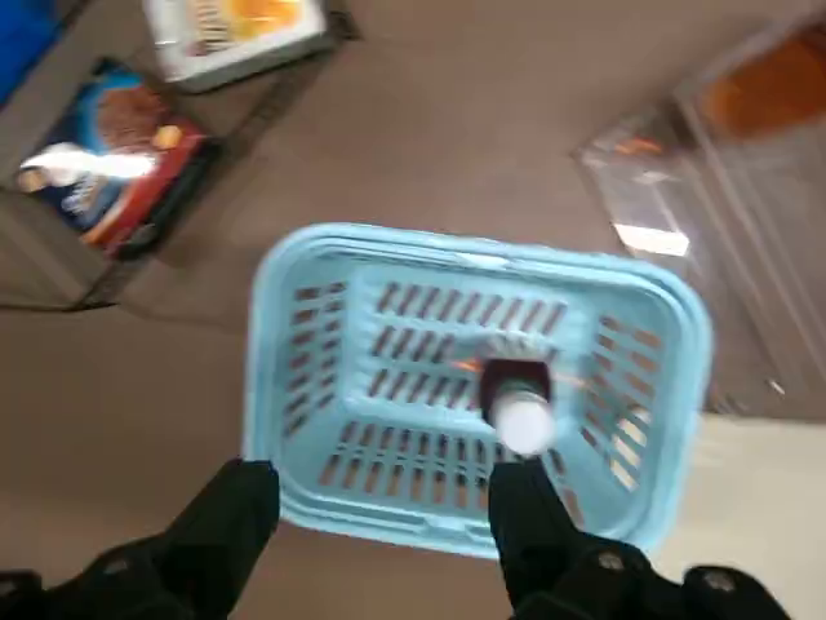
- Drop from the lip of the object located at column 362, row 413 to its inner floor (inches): 7
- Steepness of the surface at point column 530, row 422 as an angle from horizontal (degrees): 4
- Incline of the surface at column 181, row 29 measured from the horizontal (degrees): 6
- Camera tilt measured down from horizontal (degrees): 81
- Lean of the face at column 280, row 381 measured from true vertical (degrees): 7
